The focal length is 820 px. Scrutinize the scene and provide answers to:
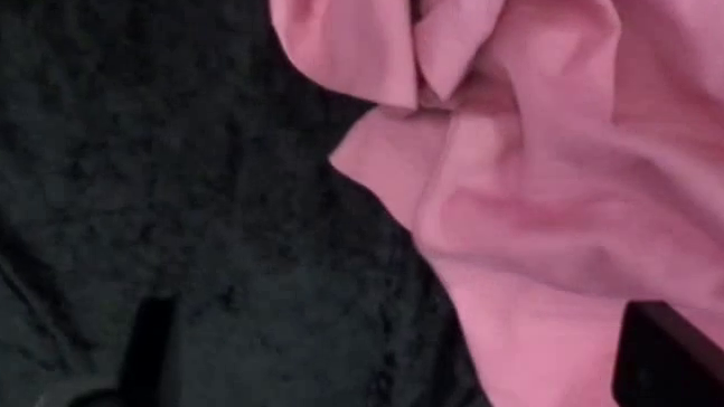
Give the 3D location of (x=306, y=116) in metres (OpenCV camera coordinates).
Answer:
(-0.020, -0.030, 0.283)

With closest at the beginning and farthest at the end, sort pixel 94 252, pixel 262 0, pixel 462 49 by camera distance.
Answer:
pixel 462 49 < pixel 262 0 < pixel 94 252

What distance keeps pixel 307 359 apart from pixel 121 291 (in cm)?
7.5

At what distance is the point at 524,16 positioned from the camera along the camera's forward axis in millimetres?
240

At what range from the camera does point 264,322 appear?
307 mm

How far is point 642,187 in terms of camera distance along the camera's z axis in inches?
9.49

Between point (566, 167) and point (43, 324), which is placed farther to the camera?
point (43, 324)

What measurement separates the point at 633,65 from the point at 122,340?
0.20 metres

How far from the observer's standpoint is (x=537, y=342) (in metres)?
0.30

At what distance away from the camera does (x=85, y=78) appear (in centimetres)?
27.7

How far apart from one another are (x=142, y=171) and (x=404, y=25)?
0.11m

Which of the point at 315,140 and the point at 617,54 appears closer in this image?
the point at 617,54

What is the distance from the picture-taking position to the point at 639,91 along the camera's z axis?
245mm

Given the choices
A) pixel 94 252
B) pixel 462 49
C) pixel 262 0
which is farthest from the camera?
pixel 94 252

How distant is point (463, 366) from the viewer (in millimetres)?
311

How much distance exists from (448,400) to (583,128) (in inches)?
4.97

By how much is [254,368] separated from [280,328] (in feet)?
0.07

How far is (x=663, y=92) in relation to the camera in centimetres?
24.5

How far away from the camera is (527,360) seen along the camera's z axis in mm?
300

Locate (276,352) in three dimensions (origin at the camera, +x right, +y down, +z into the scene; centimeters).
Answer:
(-3.3, 5.7, 31.1)

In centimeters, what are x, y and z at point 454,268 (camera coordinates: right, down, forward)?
(3.0, 2.2, 28.2)

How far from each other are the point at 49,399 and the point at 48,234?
0.06m

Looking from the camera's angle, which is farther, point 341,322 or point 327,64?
point 341,322
